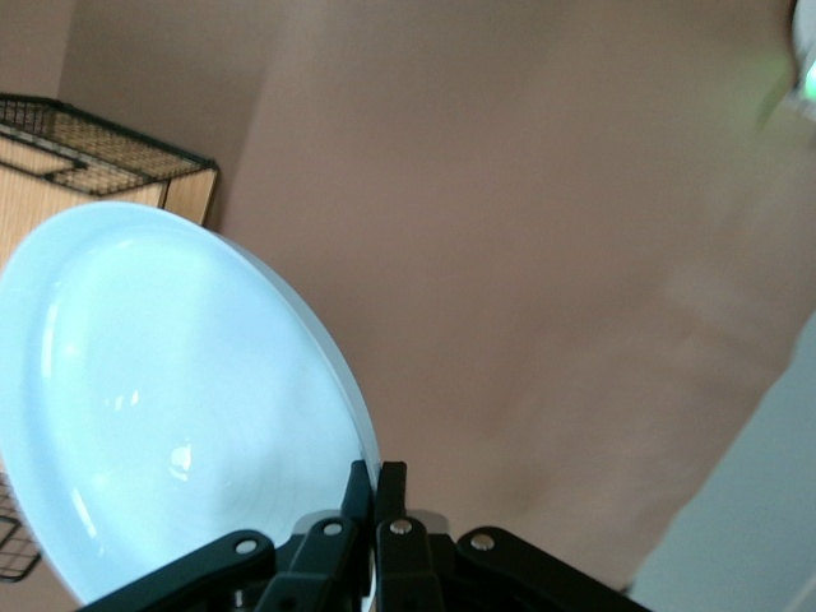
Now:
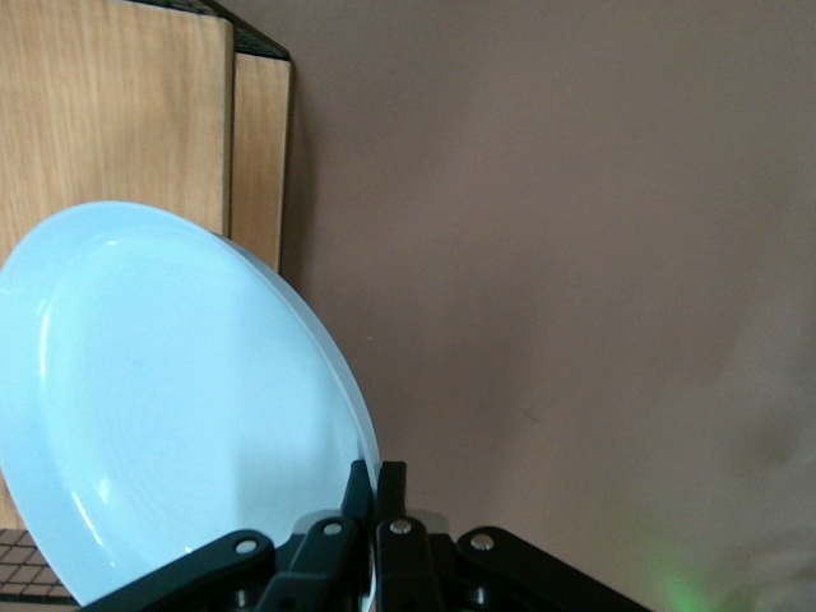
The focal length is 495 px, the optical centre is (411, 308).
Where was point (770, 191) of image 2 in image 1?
[535, 316]
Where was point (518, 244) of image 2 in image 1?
[358, 316]
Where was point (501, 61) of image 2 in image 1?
[363, 195]
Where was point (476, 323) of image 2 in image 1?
hidden
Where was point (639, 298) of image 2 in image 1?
[440, 370]
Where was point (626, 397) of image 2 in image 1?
[424, 438]
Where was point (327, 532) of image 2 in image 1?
on the gripper
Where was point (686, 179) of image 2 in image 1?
[480, 296]
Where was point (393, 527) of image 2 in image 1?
on the gripper
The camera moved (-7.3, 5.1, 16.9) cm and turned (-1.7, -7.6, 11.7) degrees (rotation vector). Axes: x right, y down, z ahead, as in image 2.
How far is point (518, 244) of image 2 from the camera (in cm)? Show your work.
Same point in image 1: (358, 316)
Lens distortion: small
Corrected for the turn = (358, 316) rotated by (1.7, 7.6, -11.7) degrees = (425, 305)
Shift in x = 425 - 518 = -93 px
Pixels from centre = 425 - 411 = 14 px
Depth = (focal length · move right - pixels from centre · move ahead) / shift = (495 · (-7.3) - 14 · 16.9) / (-93) = (-3613.5 - 236.6) / (-93) = -3850.1 / (-93) = 41.4 cm
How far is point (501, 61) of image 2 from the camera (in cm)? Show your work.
Same point in image 1: (363, 195)
Lens distortion: small
Corrected for the turn = (363, 195) rotated by (1.7, 7.6, -11.7) degrees = (405, 186)
Shift in y = 186 - 61 = 125 px
Pixels from centre = 186 - 308 = -122 px
Depth = (focal length · move down - pixels from centre · move ahead) / shift = (495 · 5.1 - (-122) · 16.9) / 125 = (2524.5 - (-2061.8)) / 125 = 4586.3 / 125 = 36.7 cm
